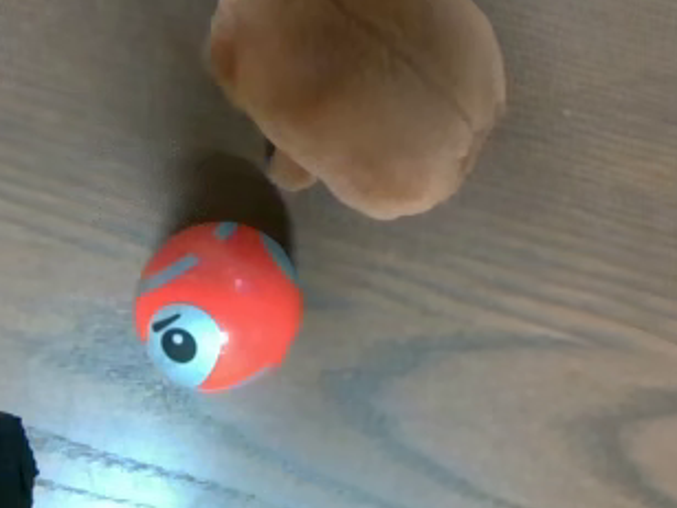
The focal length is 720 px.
> Would the horizontal pixel coordinate of the centre be larger than that of the orange ball?
Yes.
> Which way should the wrist camera pan, right or left, to bring the eye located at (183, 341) to the middle of the image?
Left.
> To spot the eye near the beginning of an edge-to-edge sweep of the photo, should the sweep begin at the left or right edge?
Left.
> To tow the brown plush toy farther from the orange ball, which way should the robot drag it, left or right?
Right.
> A tally swapped the sizes of the two items. Which item, the eye or the orange ball, did it record as the small one?
The orange ball.
> When carrying the orange ball past obstacles, does the arm need more clearance than with the eye?
Yes.
